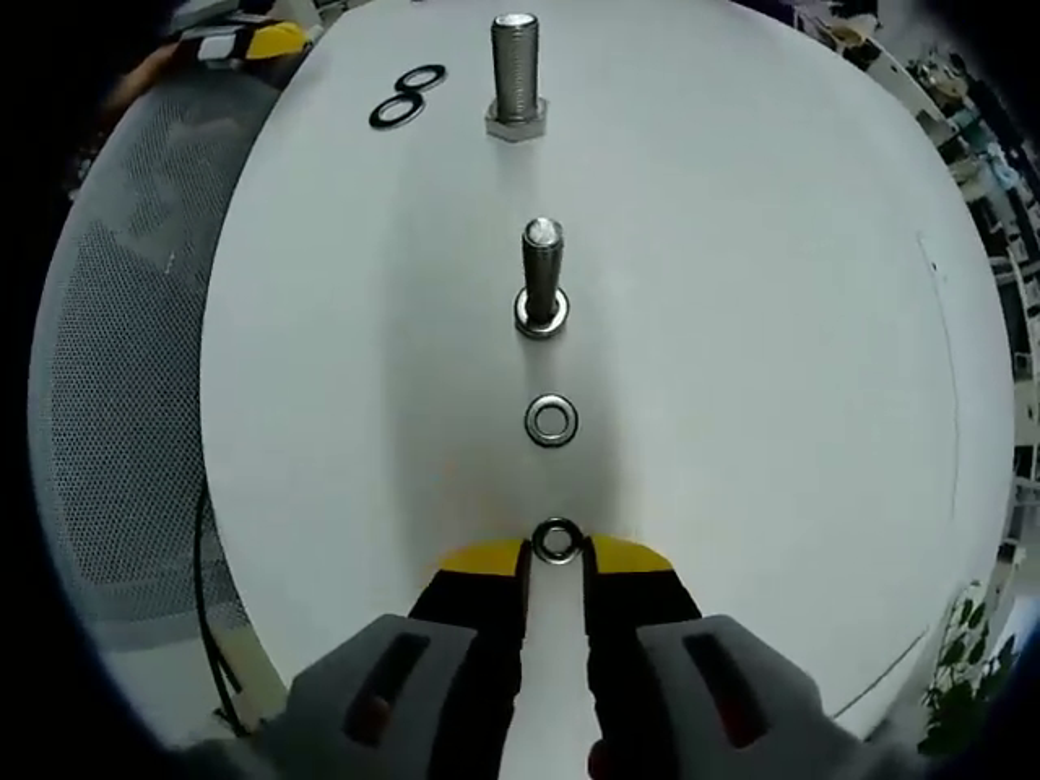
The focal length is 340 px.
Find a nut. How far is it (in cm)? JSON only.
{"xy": [511, 130], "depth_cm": 13.0}
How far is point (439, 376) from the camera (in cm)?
12.6
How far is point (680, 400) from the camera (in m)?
0.126
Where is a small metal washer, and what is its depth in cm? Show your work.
Position in the image: (546, 402)
Edges: (551, 394), (551, 447)
Apparent size = 447 - 394 = 53 px
True size ~ 2.0 cm
Depth = focal length * true size / apparent size = 340 * 2.0 / 53 = 12.8 cm
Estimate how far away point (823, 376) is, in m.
0.128
